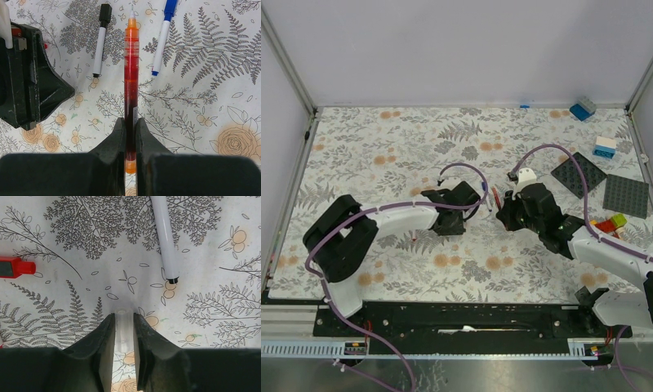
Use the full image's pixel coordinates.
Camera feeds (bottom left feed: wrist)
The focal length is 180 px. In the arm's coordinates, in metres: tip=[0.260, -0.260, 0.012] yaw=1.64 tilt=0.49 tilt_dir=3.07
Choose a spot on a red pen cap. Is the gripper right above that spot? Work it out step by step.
Red pen cap: at (5, 266)
Spot straight below the gripper: (125, 317)
Offset right in the image ≈ -0.081 m
Offset up in the image ≈ 0.048 m
Image right, in the arm's axes = (cos(yaw), sin(yaw)) = (cos(1.64), sin(1.64)) = (-0.069, 0.998)
Image up, in the arm's axes = (-sin(yaw), cos(yaw)) = (-0.998, -0.069)
Move = offset right × image right + offset up × image up = -0.081 × (-0.069, 0.998) + 0.048 × (-0.998, -0.069) = (-0.042, -0.084) m
New position = tip + move = (0.260, -0.260) + (-0.042, -0.084) = (0.218, -0.344) m
Length of the move = √((-0.042)² + (-0.084)²) = 0.094 m
Lined up (within 0.02 m)? 0.094 ≥ 0.02, so no
